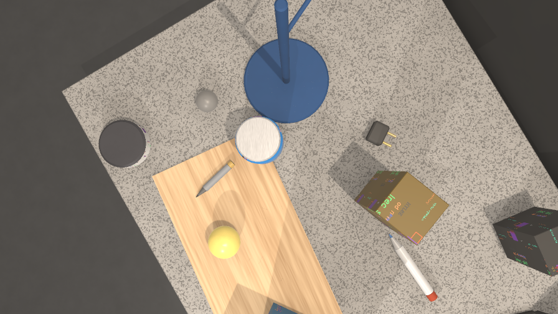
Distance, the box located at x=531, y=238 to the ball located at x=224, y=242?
47.9 centimeters
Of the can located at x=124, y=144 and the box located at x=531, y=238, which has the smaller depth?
The box
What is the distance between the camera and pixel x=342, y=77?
77.3 centimeters
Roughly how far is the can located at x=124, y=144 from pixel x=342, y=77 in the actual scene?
40.8 centimeters
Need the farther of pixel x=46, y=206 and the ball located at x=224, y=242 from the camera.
Pixel x=46, y=206
